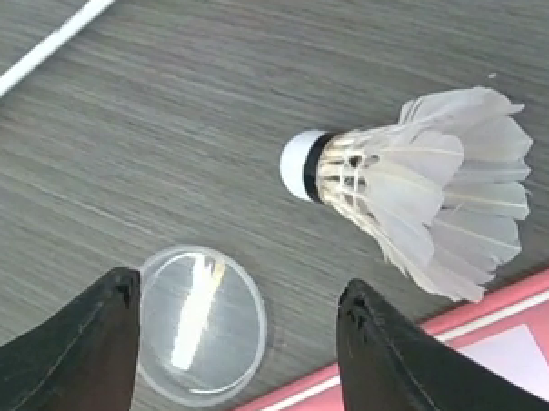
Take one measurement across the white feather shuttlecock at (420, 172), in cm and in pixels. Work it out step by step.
True span ≈ 5.6 cm
Endpoints: (374, 237), (483, 87)
Apparent span = √((483 − 374)² + (237 − 87)²) = 185 px
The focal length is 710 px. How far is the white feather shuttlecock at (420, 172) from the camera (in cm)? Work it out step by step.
Depth = focal length × true span / apparent span = 710 × 5.6 / 185 = 21.5 cm
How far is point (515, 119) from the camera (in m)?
0.245
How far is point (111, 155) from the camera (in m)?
0.316
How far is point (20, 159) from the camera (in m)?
0.338
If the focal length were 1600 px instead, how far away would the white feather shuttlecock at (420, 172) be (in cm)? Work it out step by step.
Depth = focal length × true span / apparent span = 1600 × 5.6 / 185 = 48.4 cm
